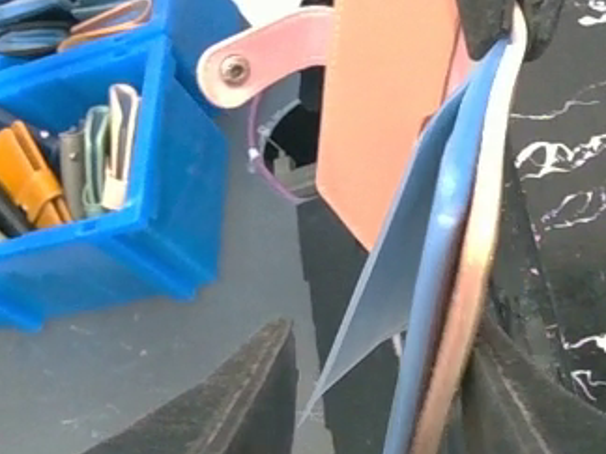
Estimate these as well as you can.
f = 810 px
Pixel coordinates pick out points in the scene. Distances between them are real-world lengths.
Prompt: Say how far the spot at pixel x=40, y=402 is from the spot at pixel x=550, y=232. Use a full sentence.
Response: Taking depth into account, the spot at pixel x=40, y=402 and the spot at pixel x=550, y=232 are 386 mm apart.

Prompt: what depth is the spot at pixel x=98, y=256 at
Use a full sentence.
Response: The camera is separated from the spot at pixel x=98, y=256 by 541 mm.

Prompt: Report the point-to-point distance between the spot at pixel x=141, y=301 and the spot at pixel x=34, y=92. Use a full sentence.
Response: As the crow flies, the spot at pixel x=141, y=301 to the spot at pixel x=34, y=92 is 172 mm.

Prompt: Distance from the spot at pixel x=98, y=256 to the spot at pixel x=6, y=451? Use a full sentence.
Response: The 3D distance between the spot at pixel x=6, y=451 and the spot at pixel x=98, y=256 comes to 175 mm.

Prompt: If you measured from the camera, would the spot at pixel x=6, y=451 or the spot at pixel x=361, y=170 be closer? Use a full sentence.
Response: Weighing the spot at pixel x=6, y=451 against the spot at pixel x=361, y=170 for camera distance, the nearer is the spot at pixel x=361, y=170.

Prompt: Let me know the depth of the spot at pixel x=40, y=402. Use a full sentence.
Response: The camera sees the spot at pixel x=40, y=402 at a depth of 613 mm.

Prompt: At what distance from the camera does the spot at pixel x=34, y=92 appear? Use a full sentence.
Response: The spot at pixel x=34, y=92 lies at roughly 617 mm from the camera.

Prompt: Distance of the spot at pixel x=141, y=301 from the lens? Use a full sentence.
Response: The spot at pixel x=141, y=301 is at a depth of 615 mm.

